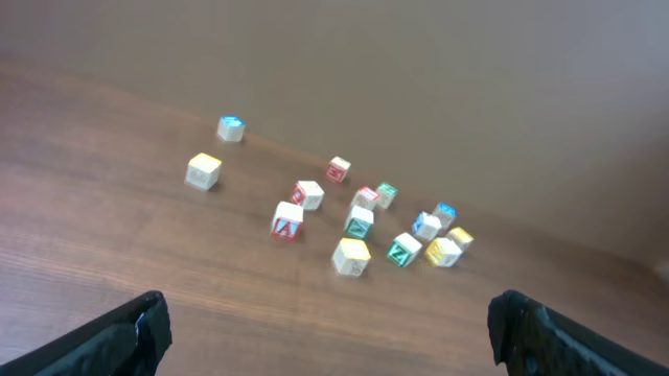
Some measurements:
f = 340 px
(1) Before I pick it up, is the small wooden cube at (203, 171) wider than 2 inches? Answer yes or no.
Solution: No.
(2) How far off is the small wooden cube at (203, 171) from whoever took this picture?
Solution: Roughly 15.9 inches.
